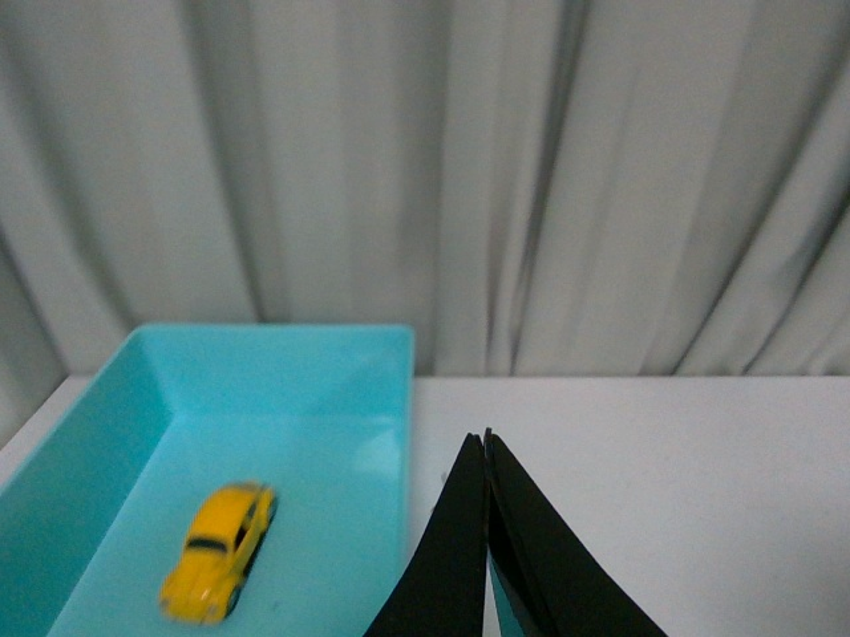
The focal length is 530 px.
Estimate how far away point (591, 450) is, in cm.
47.9
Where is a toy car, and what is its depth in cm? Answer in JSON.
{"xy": [218, 552], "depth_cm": 34.7}
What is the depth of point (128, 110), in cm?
39.2
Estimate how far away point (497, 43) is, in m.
0.356
